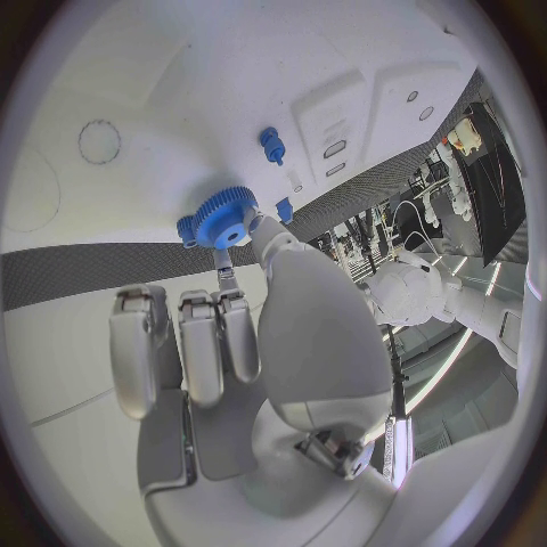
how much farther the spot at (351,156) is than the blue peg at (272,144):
53 mm
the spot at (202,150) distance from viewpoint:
80 mm
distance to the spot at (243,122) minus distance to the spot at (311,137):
-26 mm
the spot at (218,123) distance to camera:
68 mm
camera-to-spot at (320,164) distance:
139 mm
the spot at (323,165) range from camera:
143 mm
